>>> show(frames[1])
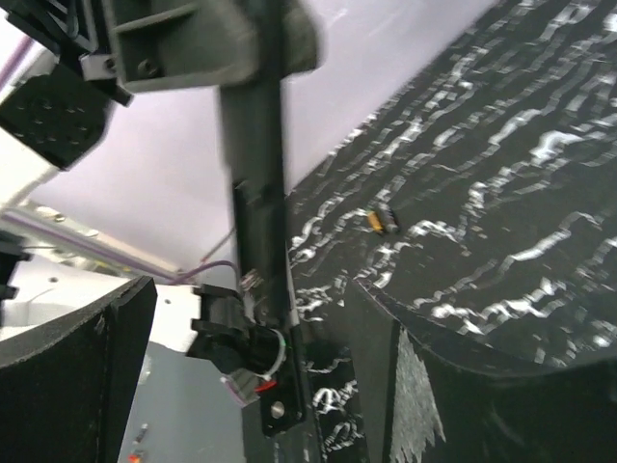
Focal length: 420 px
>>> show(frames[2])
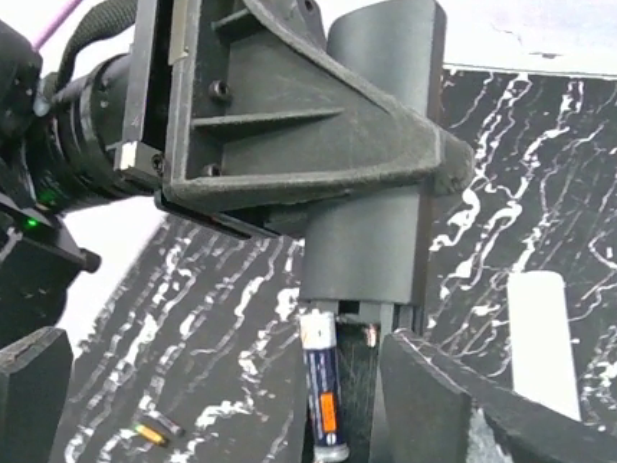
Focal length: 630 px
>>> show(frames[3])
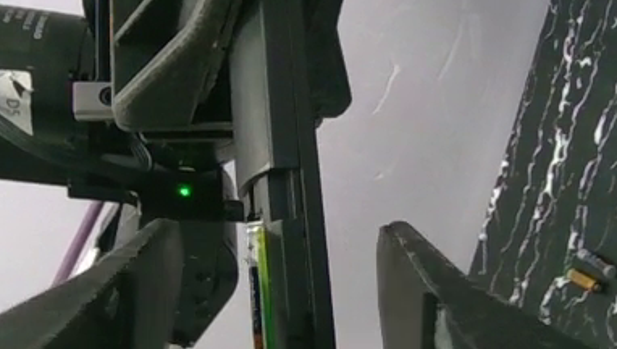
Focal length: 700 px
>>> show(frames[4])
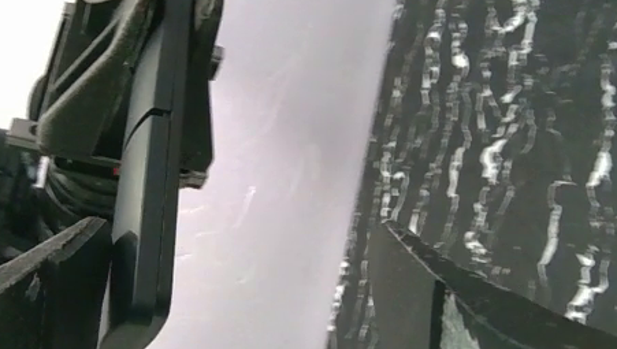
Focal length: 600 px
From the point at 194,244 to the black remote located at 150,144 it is 61.4 centimeters.
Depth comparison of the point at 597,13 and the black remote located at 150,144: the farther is the point at 597,13.
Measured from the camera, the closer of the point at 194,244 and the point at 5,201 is the point at 5,201.
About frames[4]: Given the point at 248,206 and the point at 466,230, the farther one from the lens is the point at 248,206.
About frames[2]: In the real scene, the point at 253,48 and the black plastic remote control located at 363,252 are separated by 8.1 centimeters, point to point.
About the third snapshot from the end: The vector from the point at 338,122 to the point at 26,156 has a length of 14.9 centimeters.
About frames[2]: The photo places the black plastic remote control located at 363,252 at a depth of 18.0 centimeters.
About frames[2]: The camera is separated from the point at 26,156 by 26.1 centimeters.
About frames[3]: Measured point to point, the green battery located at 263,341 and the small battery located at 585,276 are 52.2 centimeters apart.
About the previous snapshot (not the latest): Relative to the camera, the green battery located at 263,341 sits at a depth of 12.6 centimeters.
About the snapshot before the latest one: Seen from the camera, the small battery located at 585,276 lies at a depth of 58.6 centimeters.
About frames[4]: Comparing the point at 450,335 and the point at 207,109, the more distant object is the point at 207,109.
